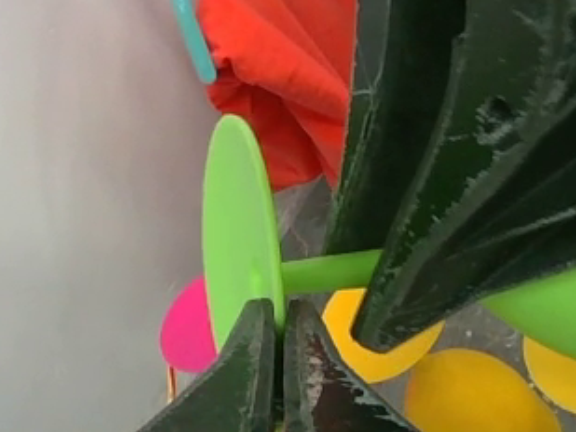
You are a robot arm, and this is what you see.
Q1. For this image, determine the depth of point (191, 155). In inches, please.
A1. Around 28.7 inches.

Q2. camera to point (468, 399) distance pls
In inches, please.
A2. Around 15.8 inches.

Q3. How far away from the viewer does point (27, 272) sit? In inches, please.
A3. Around 24.4 inches.

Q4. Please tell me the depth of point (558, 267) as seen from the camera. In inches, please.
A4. Around 6.1 inches.

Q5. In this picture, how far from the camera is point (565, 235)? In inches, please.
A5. Around 6.0 inches.

